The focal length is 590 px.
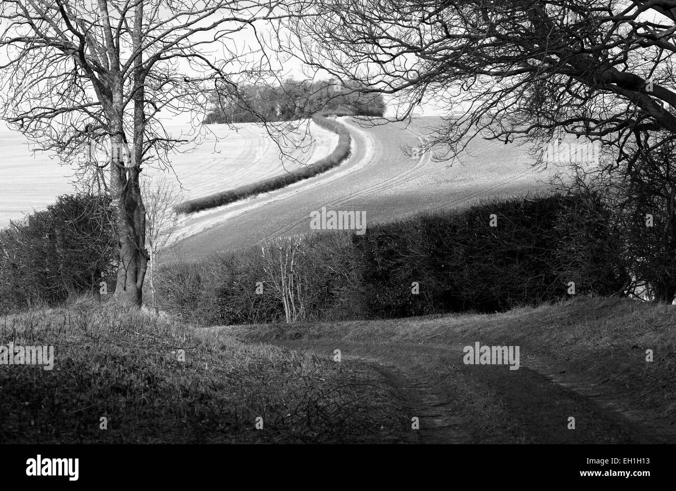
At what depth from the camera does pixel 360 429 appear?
5.78 m

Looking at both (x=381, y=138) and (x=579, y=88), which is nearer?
(x=579, y=88)

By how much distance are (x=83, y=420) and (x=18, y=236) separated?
14.3 meters

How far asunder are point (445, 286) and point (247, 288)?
6.96 m

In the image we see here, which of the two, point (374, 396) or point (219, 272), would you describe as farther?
point (219, 272)

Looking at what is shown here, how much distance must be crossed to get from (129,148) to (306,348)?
574 cm

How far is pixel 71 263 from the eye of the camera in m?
16.9

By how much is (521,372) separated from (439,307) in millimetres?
9036

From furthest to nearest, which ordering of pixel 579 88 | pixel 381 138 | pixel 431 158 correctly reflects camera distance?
pixel 381 138, pixel 431 158, pixel 579 88

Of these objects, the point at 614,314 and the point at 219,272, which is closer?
the point at 614,314

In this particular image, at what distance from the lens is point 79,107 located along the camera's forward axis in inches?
436

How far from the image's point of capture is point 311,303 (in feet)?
63.9

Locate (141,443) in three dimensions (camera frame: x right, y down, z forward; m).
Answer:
(-1.67, 1.68, 5.01)

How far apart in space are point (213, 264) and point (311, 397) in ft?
50.5

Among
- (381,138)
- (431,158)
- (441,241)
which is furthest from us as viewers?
(381,138)

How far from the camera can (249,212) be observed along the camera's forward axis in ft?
130

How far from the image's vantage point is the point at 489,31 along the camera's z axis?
7.96 meters

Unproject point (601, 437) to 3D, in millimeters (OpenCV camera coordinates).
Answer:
(2627, 1910, 5895)

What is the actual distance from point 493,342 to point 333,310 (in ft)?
25.7

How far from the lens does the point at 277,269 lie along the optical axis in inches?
762

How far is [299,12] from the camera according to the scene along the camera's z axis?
35.0ft

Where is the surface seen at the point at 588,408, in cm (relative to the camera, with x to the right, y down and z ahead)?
(292, 190, 689)

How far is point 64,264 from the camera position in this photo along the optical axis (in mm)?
16969
